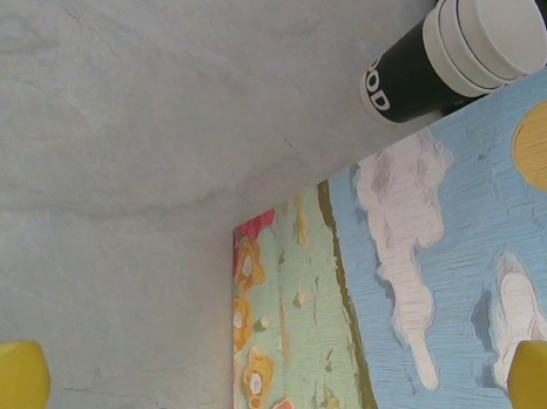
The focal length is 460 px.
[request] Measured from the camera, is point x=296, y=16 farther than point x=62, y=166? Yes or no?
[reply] Yes.
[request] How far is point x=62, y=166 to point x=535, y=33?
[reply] ~36.2 cm.
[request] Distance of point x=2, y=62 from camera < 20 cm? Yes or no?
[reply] No.
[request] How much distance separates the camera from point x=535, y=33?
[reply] ~35.2 cm.
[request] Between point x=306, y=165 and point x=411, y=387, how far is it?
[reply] ~22.9 cm.
